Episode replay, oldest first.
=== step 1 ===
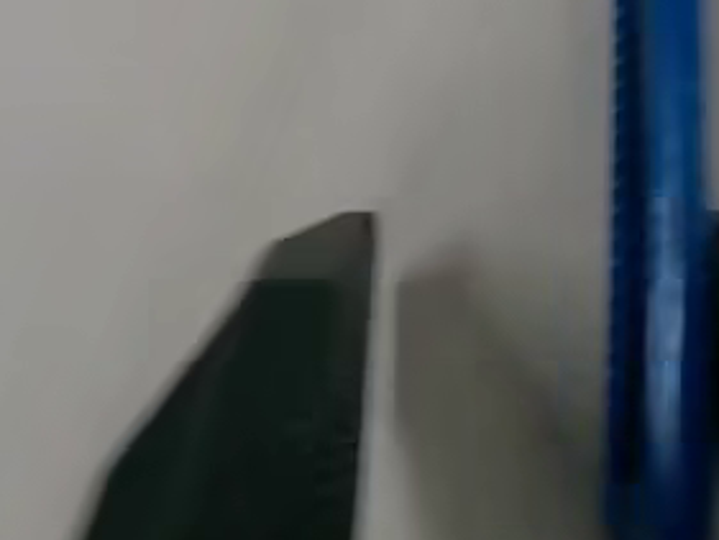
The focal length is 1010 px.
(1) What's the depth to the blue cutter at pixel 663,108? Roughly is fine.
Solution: 4 inches
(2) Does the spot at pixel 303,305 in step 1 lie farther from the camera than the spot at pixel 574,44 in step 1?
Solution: no
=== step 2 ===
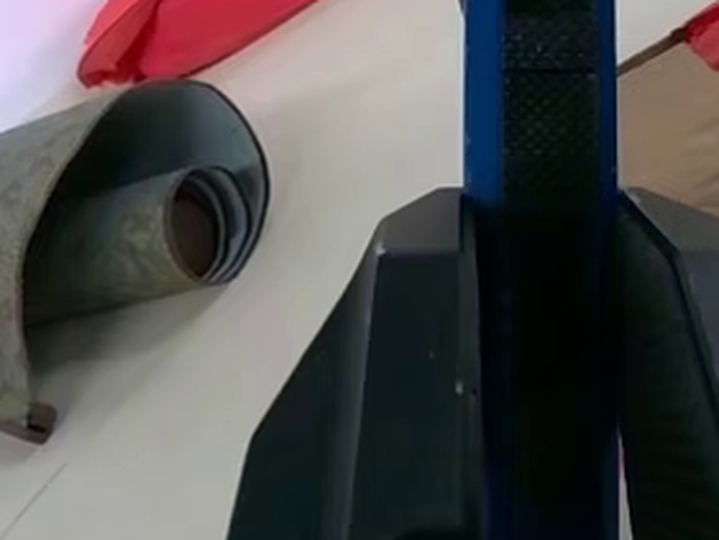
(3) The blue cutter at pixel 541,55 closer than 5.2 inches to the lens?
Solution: yes
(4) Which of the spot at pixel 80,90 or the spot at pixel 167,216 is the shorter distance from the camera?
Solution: the spot at pixel 167,216
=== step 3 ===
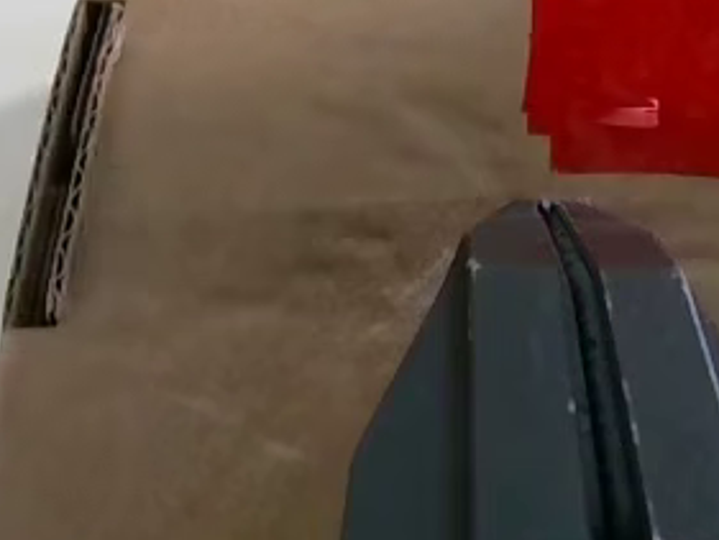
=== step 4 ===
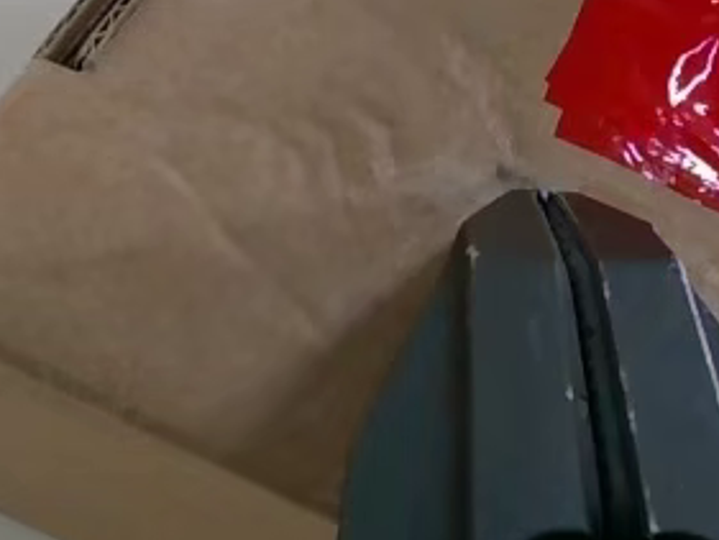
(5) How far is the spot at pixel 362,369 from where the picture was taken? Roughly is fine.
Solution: 4 inches
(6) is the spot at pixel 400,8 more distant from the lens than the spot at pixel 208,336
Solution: yes
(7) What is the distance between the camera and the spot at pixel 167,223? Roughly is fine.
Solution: 4 inches
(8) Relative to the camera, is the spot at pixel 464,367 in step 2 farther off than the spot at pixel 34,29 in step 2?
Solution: no
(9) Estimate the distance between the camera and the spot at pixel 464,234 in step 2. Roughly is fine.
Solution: 3 inches
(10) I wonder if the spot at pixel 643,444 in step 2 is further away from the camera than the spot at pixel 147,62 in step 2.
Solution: no
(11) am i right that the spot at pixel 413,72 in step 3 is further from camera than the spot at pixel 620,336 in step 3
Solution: yes
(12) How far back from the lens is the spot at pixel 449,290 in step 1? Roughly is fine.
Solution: 4 inches
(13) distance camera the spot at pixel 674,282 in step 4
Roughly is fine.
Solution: 3 inches
